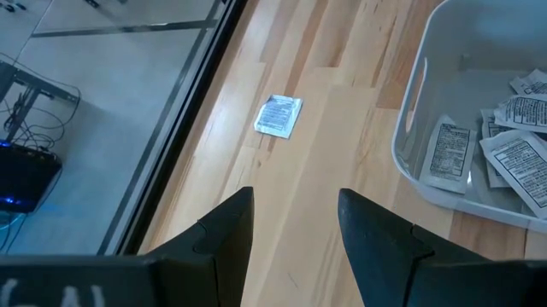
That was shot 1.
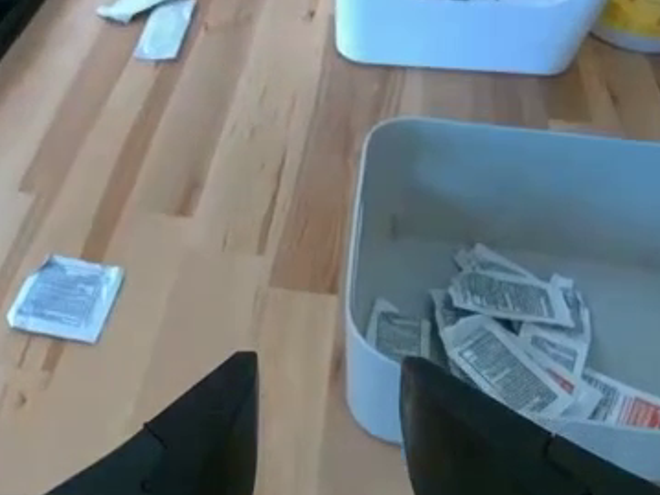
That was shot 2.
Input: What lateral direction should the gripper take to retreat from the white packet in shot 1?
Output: Left.
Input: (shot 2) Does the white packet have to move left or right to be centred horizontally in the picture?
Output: Right.
